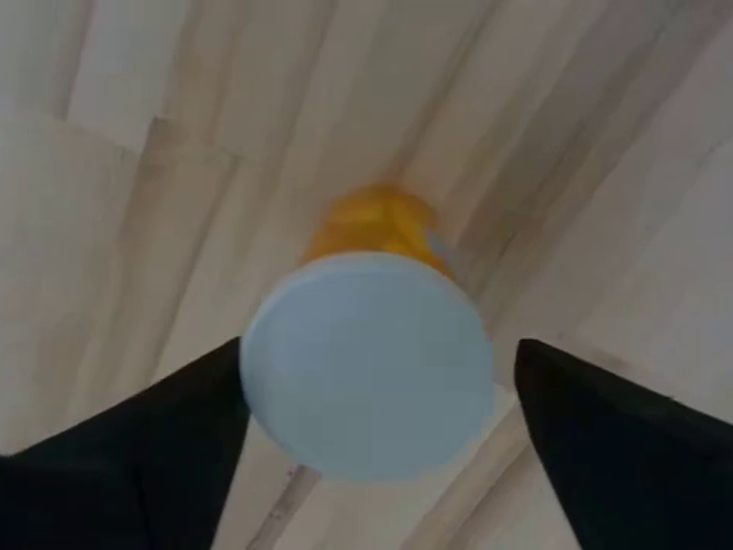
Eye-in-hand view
Wrist image vertical direction from the gripper's centerline for the white cap: Up
sideways move to the white cap: Left 0.007 m
the white cap range from camera: 0.082 m
